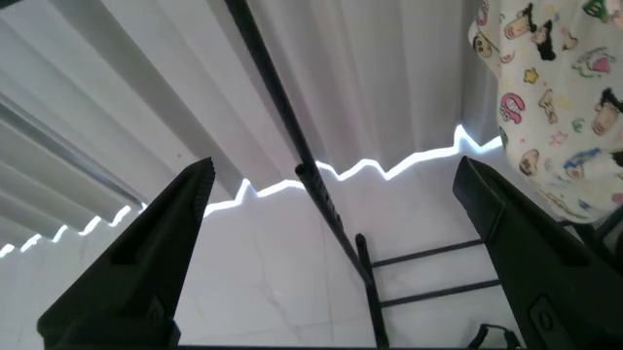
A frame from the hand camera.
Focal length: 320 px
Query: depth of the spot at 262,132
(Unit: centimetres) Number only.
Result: 120.9
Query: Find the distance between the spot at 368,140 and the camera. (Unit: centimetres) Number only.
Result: 129.4
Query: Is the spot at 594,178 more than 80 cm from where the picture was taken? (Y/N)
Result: N
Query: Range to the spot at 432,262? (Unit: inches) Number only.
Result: 45.0
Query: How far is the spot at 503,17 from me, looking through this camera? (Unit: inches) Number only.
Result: 18.7
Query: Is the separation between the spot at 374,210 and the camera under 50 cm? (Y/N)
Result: N
